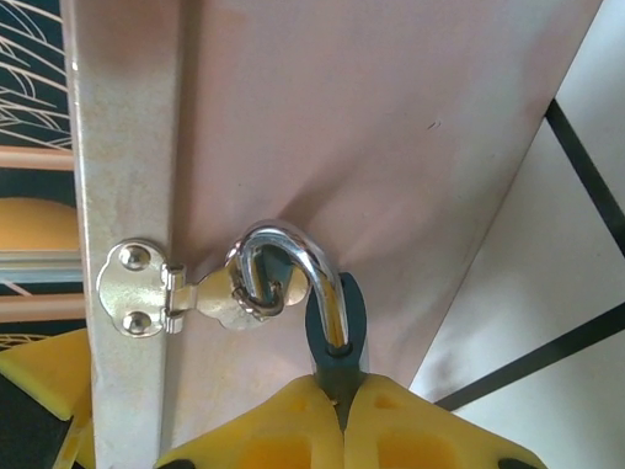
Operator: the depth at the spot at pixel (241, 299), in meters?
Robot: Somewhere near 0.094 m.
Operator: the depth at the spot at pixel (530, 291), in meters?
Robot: Somewhere near 0.100 m.
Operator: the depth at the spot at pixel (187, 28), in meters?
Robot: Somewhere near 0.066 m.
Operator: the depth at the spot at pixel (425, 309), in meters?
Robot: Somewhere near 0.123 m.
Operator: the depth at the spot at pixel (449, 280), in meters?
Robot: Somewhere near 0.119 m.
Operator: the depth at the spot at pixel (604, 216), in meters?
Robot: Somewhere near 0.084 m.
